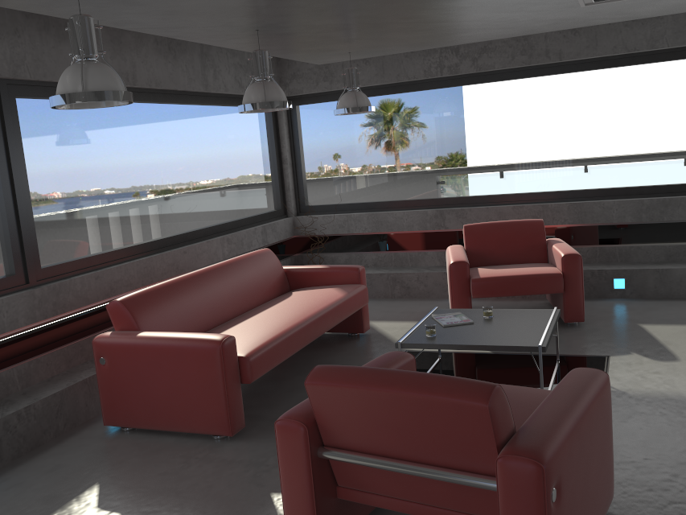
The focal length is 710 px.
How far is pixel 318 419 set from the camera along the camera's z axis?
9.78 feet

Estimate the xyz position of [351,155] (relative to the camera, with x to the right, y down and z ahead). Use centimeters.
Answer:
(10, -125, 877)

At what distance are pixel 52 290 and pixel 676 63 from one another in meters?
6.31

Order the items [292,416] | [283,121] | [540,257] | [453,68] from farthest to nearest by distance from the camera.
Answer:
[283,121] > [453,68] > [540,257] > [292,416]

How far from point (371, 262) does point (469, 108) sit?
7.04 ft

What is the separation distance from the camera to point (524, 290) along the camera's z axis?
6343 millimetres

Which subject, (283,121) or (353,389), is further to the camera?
(283,121)

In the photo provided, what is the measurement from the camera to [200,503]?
3731 mm

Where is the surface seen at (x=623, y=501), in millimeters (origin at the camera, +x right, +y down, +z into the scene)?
(1325, 1152, 3395)

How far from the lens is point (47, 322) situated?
5192 mm

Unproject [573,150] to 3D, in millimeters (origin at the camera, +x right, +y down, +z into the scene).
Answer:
(2507, -1171, 7805)

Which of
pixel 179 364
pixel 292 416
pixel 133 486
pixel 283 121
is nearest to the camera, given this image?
pixel 292 416

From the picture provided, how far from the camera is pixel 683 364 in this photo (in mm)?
5214

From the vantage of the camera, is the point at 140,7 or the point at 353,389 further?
the point at 140,7

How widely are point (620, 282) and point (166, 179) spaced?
15.3 feet

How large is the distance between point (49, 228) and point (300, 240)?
13.0 ft

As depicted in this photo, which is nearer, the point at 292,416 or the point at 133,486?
the point at 292,416

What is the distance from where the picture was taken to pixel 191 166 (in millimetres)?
7201

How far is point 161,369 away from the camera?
457 centimetres

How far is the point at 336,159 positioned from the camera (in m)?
8.85

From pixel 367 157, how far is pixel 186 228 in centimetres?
261

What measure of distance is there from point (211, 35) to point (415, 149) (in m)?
3.84

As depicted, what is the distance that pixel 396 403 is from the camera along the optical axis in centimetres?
271
